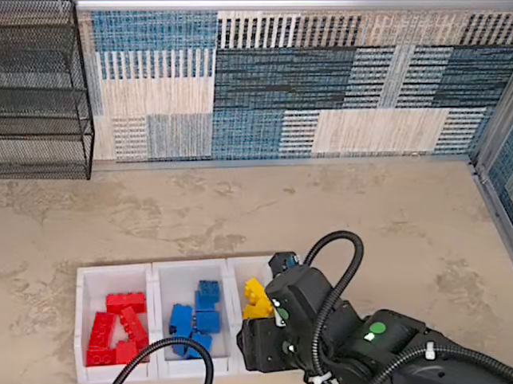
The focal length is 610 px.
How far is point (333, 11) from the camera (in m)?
1.02
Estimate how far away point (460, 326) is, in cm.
99.5
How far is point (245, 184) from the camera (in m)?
1.20
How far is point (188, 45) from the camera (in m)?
1.06
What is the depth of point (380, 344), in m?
0.59
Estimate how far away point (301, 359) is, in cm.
69.7
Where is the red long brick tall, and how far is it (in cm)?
(100, 352), 94.2 cm
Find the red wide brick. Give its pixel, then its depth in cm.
(116, 303), 99.4 cm
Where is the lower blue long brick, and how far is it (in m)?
(207, 319), 0.995 m
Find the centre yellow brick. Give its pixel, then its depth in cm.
(257, 299), 98.3 cm
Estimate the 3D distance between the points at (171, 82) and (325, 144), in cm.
35.5
